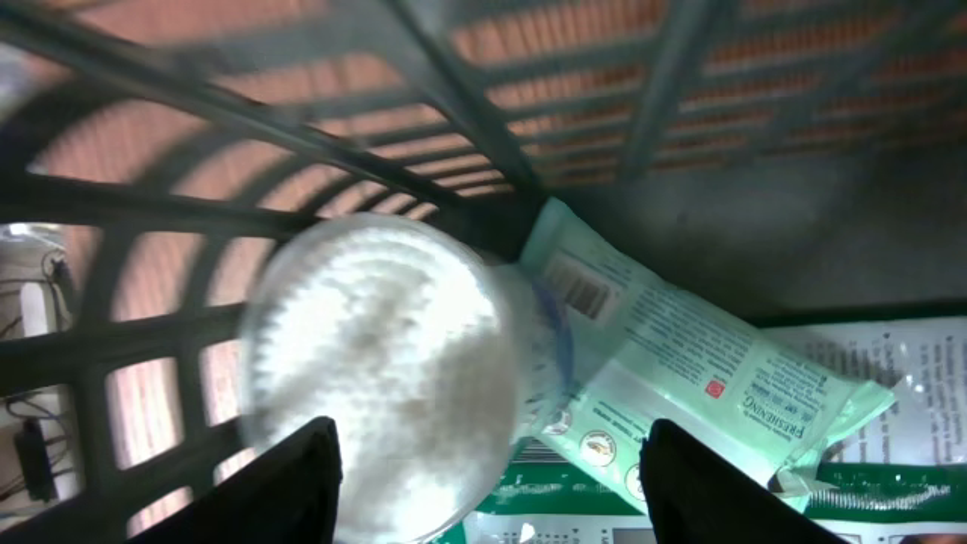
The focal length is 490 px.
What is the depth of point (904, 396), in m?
0.172
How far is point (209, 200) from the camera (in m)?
0.105
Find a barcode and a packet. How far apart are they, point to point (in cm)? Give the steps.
Barcode: at (579, 286), depth ≈ 18.3 cm
Packet: at (680, 363), depth ≈ 17.2 cm
Offset across the image ≈ 4.3 cm
Depth offset = 18.3 - 17.2 = 1.1 cm
Distance = √(offset across the image² + depth offset²) = √(4.3² + 1.1²) = 4.4 cm
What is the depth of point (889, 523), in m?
0.171
